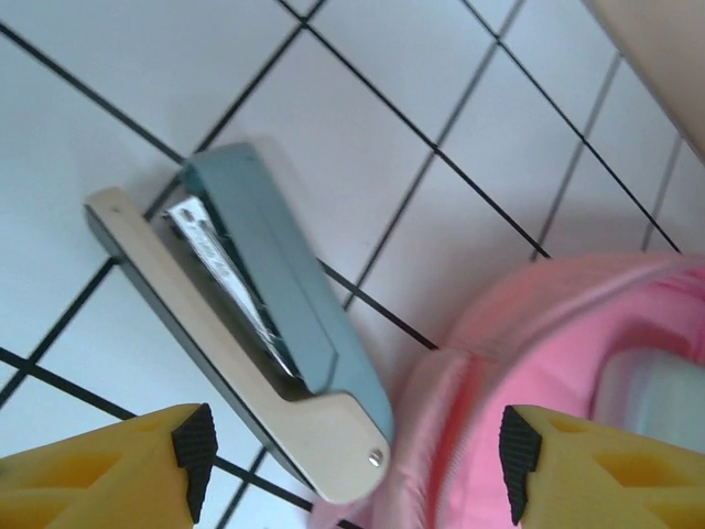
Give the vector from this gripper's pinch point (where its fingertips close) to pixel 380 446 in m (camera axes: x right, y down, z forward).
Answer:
(0.011, 0.040, 0.085)

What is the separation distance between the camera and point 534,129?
29.8cm

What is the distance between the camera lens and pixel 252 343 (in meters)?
0.18

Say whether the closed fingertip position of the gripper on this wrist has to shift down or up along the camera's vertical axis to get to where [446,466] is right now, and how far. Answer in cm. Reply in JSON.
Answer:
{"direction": "down", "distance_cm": 4.8}

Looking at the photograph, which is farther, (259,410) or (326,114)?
(326,114)

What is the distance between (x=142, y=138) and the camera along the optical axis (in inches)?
7.27

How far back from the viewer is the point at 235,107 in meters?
0.20

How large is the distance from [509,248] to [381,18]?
15.7cm

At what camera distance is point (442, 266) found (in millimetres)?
252

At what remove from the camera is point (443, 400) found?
0.637 ft

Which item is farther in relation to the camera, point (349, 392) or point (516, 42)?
point (516, 42)

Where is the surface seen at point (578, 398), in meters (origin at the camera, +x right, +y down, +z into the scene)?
(0.132, 0.076, 0.250)

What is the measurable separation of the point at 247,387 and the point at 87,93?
0.14 m

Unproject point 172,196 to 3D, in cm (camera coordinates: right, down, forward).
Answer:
(-7.7, -3.1, 18.8)

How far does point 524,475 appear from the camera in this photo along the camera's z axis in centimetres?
8.3

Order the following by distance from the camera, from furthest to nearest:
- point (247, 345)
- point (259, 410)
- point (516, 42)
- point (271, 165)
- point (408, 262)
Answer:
point (516, 42)
point (408, 262)
point (271, 165)
point (247, 345)
point (259, 410)

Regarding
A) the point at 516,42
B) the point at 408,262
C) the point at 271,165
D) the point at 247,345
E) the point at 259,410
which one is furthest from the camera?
the point at 516,42

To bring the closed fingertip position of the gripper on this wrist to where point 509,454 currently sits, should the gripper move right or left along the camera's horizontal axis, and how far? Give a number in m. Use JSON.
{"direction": "right", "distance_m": 0.032}

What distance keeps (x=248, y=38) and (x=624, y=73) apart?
31.2 cm

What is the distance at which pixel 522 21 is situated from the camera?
30.1 cm

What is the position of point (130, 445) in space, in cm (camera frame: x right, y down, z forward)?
(-3.6, 2.9, 7.1)

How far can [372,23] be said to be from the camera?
0.24 meters

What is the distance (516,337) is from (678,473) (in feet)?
0.45

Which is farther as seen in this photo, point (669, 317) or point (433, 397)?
point (669, 317)

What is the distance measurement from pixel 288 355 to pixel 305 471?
44mm

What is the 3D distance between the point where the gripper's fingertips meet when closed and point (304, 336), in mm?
82

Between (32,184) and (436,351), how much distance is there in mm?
190
